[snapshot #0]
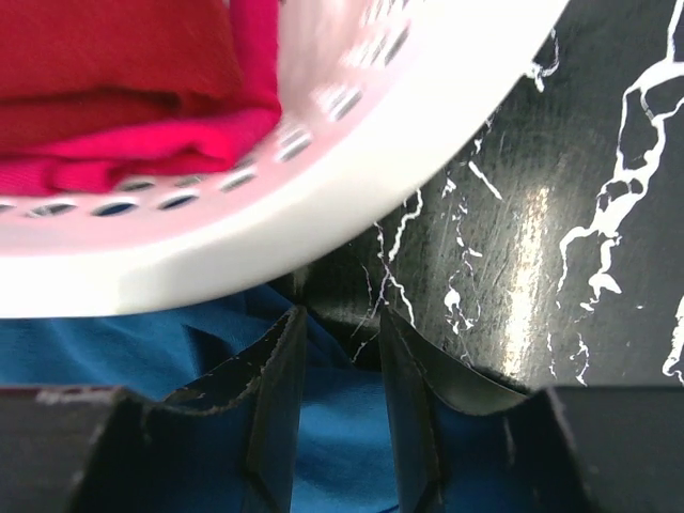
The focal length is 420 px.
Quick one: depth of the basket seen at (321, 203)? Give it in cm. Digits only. 5.7
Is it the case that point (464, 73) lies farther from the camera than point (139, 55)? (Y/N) N.
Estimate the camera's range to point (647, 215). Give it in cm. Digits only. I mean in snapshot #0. 14.7
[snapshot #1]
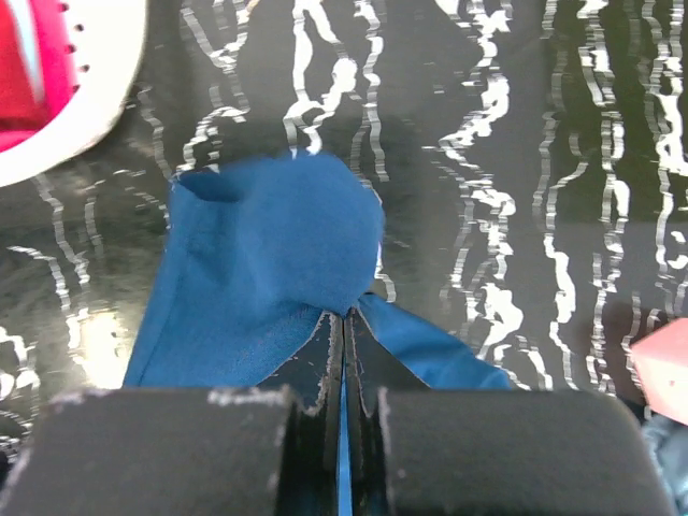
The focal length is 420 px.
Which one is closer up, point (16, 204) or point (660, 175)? point (16, 204)
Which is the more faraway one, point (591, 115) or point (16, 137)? point (591, 115)
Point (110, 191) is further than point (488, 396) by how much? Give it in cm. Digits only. 20.4
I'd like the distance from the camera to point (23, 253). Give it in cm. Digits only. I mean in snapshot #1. 23.0
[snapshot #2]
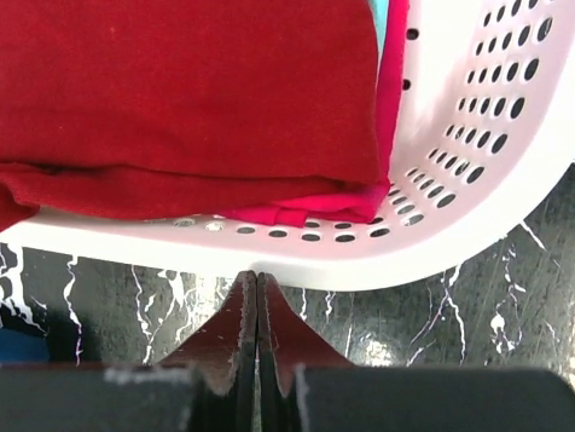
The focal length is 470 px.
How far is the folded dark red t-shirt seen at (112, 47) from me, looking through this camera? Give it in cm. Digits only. 18.6
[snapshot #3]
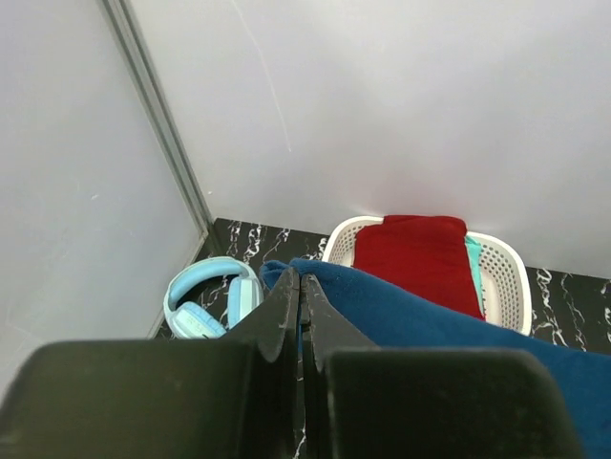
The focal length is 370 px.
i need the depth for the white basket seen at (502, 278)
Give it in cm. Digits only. 69.9
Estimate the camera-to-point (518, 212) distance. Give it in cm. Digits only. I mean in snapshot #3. 65.9
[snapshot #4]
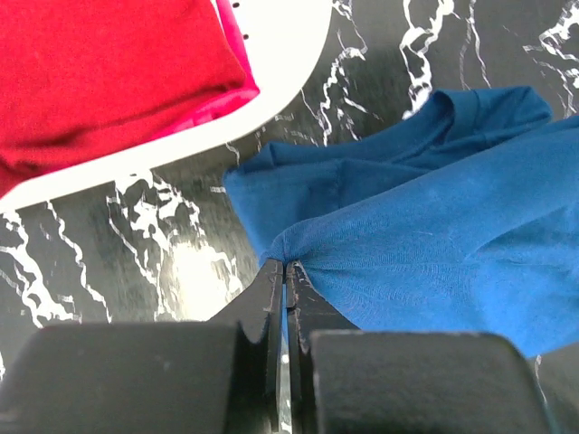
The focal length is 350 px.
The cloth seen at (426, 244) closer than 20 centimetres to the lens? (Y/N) Y.
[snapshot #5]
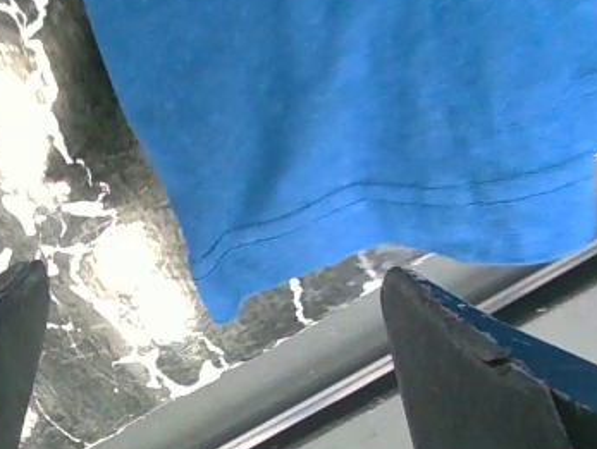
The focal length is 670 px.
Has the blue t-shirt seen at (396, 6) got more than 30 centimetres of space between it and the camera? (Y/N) N.
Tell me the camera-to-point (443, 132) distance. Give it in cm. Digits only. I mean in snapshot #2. 19.1
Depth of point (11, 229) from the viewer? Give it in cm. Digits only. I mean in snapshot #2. 16.4
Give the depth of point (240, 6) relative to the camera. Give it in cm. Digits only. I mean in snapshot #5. 18.4
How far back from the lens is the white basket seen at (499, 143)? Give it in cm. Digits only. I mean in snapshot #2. 14.8
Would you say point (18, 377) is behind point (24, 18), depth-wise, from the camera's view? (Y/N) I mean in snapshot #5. N.
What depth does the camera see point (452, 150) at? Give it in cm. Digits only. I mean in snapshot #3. 59.3
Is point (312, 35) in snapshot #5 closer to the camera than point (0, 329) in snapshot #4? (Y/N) Y.
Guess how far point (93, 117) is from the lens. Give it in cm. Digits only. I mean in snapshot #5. 19.6
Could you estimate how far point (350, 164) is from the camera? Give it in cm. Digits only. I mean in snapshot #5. 20.8
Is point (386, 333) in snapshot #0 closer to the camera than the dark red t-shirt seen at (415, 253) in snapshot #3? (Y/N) Y.
